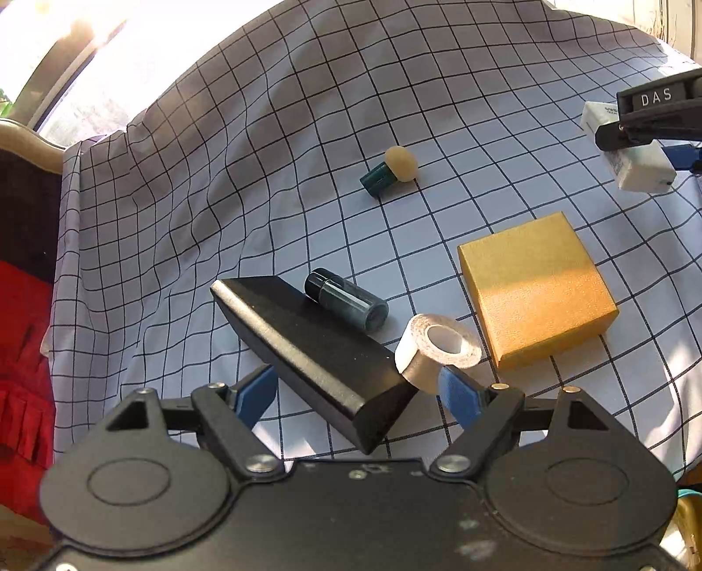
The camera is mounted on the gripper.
Prompt: depth from camera for the point at (184, 286)
Give it in metres. No need to be exact. Reply in plain English.
Response: The point at (184, 286) appears at a camera distance of 0.36 metres.

Prompt: What distance separates the point at (365, 230) from the camera? Give it in metres. No need to be exact. Reply in plain English.
Response: The range from the camera to the point at (365, 230) is 0.30 metres.

Prompt: What depth would a depth sensor at the camera report for the point at (589, 189)? Give it in metres. No need to be exact. Reply in plain English.
Response: The point at (589, 189) appears at a camera distance of 0.23 metres.

Prompt: What depth does the camera see the point at (291, 199) at? Give it in metres. No need to be exact. Reply in plain English.
Response: From where the picture was taken, the point at (291, 199) is about 0.34 metres away.

